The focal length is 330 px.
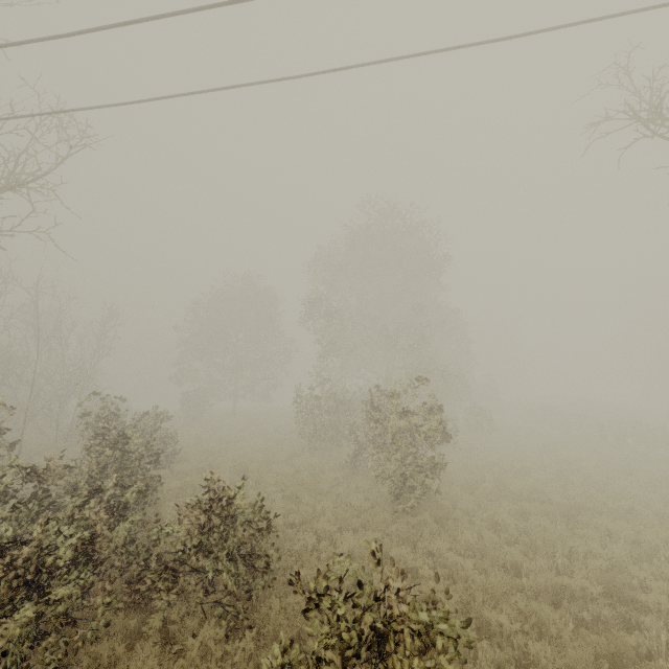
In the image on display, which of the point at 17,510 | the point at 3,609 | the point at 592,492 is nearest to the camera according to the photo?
the point at 3,609

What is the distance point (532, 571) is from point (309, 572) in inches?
190

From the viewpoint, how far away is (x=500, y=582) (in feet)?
20.5

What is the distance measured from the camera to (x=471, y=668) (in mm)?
4965

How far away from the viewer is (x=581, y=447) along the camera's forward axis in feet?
63.6

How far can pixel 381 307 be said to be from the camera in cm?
2770

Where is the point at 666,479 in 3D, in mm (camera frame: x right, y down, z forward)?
(13782, 6012, 13891)

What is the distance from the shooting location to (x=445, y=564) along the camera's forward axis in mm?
7863

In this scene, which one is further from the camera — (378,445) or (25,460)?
(25,460)

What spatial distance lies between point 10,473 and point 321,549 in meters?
6.70

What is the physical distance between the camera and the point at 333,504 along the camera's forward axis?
11008mm

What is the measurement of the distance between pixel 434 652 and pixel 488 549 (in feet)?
18.5

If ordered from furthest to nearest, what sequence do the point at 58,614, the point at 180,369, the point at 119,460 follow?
1. the point at 180,369
2. the point at 119,460
3. the point at 58,614

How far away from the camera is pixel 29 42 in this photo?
651 centimetres

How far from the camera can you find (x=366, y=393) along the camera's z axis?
2412 centimetres

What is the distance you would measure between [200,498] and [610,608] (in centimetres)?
776

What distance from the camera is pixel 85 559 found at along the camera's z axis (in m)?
5.46

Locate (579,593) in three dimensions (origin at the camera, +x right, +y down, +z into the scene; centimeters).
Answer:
(465, 491, 635)

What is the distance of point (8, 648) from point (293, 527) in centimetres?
711

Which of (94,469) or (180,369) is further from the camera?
(180,369)

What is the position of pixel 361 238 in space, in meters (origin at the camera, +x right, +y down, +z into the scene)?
(2.08, -7.46, 26.08)

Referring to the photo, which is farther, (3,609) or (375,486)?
(375,486)
